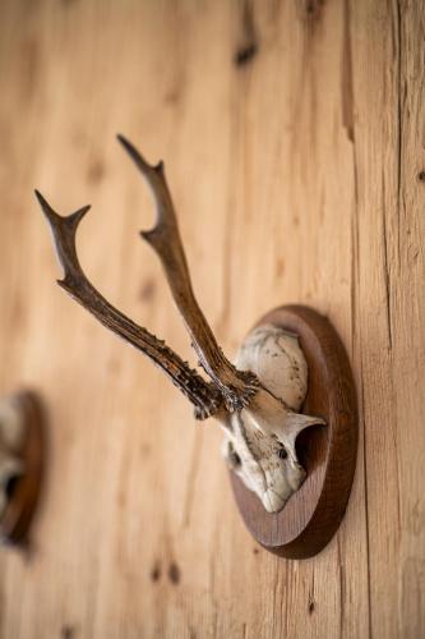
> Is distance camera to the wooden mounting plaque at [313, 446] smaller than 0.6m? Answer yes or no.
no
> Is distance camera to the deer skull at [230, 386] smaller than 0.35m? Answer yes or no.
no
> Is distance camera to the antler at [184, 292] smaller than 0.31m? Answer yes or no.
no
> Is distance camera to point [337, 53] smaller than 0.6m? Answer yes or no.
no
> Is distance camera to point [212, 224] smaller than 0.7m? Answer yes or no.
no
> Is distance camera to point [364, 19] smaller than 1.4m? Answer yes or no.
yes
